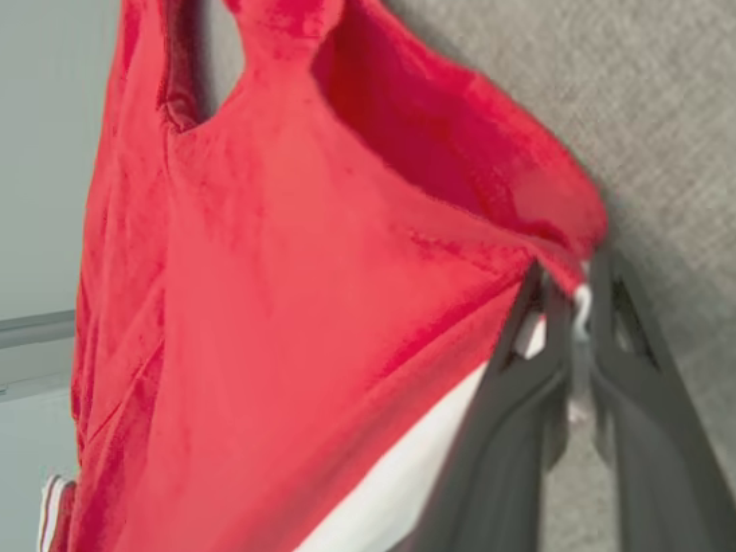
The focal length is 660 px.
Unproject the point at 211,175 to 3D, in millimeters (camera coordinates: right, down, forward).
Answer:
(-48, -33, 232)

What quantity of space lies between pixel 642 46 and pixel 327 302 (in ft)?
0.334

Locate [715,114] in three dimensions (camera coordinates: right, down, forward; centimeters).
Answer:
(5.0, -2.3, 8.7)

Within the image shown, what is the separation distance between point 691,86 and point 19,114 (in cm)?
84.2

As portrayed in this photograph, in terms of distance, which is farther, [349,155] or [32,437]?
[32,437]

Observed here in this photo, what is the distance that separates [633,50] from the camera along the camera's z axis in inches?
3.81

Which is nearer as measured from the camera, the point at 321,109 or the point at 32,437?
the point at 321,109

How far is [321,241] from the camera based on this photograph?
17.5cm

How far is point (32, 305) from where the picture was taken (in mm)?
1132

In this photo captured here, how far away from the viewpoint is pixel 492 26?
124 millimetres

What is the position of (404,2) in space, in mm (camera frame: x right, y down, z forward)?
(8, -62, 148)

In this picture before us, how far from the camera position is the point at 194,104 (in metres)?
0.279

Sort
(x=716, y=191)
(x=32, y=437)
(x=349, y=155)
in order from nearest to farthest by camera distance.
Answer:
(x=716, y=191), (x=349, y=155), (x=32, y=437)

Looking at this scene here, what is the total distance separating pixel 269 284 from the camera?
0.199m

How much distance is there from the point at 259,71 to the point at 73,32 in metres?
0.617

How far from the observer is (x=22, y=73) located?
30.05 inches

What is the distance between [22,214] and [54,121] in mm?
172

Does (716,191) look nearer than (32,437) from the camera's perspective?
Yes

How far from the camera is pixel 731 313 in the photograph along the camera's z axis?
9.0cm

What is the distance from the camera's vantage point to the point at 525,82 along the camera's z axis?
0.118 m

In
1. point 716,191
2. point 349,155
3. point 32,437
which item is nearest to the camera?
point 716,191

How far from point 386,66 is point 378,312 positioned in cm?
5.5

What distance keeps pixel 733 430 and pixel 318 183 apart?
116mm
